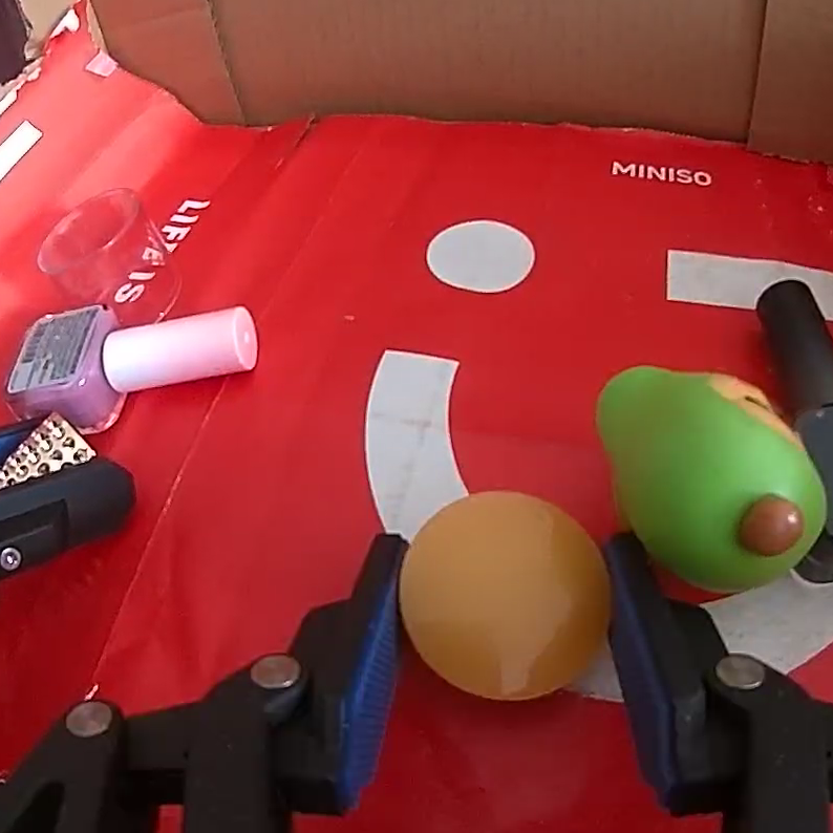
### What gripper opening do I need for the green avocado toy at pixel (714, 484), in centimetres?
I'd put it at 3.1 centimetres.

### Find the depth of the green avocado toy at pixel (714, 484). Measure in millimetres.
It's roughly 96 millimetres from the lens.

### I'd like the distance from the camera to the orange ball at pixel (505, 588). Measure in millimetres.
Looks like 105 millimetres.

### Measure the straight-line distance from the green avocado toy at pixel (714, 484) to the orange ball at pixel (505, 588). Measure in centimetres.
The distance is about 3.9 centimetres.

